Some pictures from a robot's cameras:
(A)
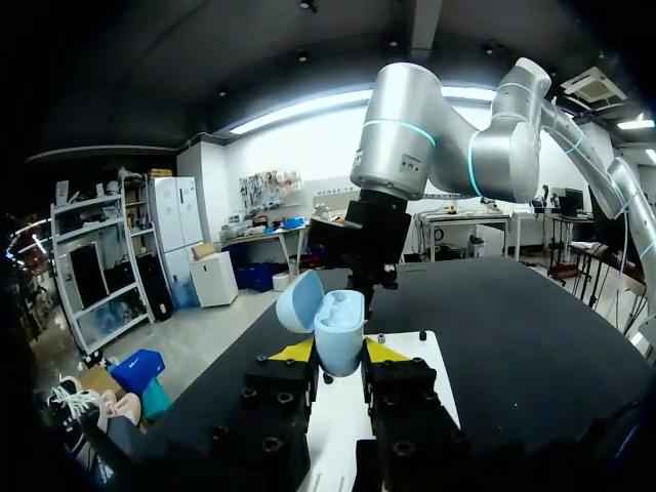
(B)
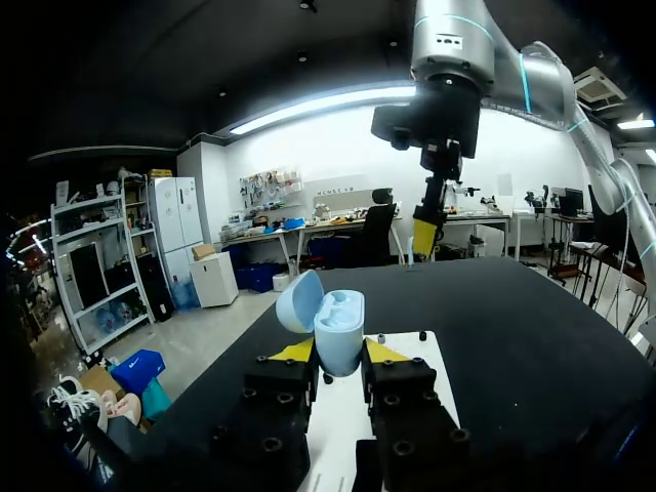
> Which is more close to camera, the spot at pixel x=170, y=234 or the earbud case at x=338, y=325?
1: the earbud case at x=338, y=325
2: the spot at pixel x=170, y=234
1
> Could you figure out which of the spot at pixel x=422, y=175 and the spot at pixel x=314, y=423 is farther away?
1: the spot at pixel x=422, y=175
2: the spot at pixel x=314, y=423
1
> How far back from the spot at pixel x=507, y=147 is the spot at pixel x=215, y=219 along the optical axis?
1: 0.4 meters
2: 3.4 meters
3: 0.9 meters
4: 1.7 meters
3
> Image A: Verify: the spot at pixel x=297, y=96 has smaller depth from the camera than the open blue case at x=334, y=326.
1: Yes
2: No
2
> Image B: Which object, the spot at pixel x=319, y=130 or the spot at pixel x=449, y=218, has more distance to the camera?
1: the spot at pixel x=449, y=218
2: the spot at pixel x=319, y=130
2
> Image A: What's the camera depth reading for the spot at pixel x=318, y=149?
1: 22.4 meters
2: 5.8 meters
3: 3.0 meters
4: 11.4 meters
3
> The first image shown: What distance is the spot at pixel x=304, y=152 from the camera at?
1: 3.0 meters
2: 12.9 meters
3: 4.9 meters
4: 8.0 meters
1
